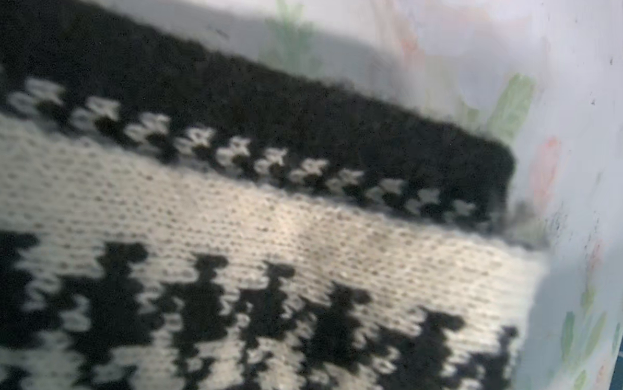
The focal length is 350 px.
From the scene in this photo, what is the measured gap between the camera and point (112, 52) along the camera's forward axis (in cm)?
7.1

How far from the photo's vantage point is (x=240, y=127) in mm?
89

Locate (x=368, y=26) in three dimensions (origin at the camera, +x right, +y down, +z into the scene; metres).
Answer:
(0.016, -0.050, 0.126)

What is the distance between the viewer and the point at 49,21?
6.3cm

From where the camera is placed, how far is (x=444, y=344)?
0.09 meters

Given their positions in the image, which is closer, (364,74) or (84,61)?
(84,61)

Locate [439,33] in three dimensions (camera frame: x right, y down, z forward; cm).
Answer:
(4.5, -5.6, 15.4)

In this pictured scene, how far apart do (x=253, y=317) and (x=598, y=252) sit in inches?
14.25

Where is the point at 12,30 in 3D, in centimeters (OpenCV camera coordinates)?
(-5.6, -3.0, 5.9)

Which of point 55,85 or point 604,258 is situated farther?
point 604,258

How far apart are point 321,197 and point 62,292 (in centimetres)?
6.5

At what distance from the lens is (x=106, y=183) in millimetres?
64

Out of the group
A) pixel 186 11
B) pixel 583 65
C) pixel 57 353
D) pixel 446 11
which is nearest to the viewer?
pixel 57 353

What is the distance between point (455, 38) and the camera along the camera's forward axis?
0.531 ft

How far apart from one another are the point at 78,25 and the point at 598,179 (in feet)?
1.16

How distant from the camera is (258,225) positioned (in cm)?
8.6

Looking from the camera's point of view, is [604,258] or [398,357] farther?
[604,258]

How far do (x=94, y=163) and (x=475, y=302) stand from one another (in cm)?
8.7

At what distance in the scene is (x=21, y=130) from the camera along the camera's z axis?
5.6 cm

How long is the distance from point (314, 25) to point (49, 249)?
91mm

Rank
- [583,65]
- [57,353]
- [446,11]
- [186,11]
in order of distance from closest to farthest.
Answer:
[57,353], [186,11], [446,11], [583,65]

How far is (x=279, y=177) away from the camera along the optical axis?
0.09 m
